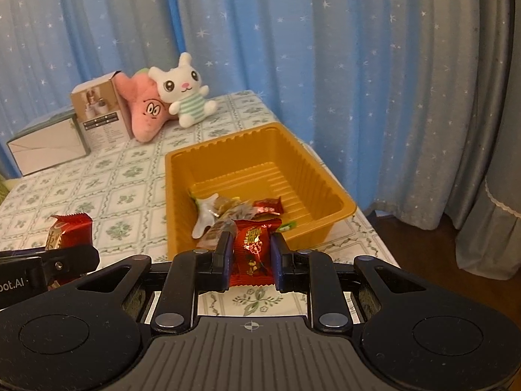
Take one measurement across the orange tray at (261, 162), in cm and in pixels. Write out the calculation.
Real size ≈ 23.4 cm
Edge pixels: (166, 196), (337, 181)
Apparent size = √((337 − 166)² + (196 − 181)²) = 172 px
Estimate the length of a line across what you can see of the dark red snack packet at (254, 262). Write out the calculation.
Real size ≈ 3.3 cm
Edge pixels: (252, 285), (258, 221)
Apparent size = √((258 − 252)² + (285 − 221)²) = 64 px
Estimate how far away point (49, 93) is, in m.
0.938
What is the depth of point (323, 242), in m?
0.350
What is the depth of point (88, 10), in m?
0.759
